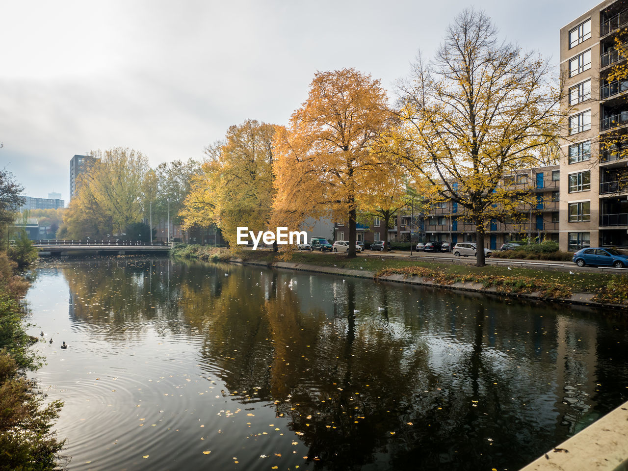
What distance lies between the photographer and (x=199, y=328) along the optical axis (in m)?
14.7

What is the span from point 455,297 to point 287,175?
716 inches

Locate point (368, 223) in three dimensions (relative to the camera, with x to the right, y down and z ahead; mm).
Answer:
(9535, -2114, 66125)

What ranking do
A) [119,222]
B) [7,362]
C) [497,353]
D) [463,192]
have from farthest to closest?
[119,222], [463,192], [497,353], [7,362]

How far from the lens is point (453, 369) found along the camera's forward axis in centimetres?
1004

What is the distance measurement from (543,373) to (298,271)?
103 feet

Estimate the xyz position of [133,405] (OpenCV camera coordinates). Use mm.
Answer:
(-3771, 3566, 7863)

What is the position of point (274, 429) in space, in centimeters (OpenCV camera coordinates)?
(-72, 356, 692)

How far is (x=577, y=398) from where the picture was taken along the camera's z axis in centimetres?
816

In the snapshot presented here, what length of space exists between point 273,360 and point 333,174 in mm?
24956

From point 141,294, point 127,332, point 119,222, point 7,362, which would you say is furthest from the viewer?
point 119,222

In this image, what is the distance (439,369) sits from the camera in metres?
10.0

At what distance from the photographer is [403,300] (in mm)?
21078

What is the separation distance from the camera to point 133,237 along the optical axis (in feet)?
254

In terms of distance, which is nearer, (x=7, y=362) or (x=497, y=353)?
(x=7, y=362)

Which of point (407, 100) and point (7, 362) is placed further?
point (407, 100)

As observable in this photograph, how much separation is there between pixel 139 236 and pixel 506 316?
75897 millimetres

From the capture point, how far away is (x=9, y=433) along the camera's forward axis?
5.25 meters

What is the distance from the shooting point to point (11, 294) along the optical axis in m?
17.0

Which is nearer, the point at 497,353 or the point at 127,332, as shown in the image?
the point at 497,353

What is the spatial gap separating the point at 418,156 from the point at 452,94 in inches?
194

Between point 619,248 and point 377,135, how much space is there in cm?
2557

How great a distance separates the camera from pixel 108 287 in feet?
86.5
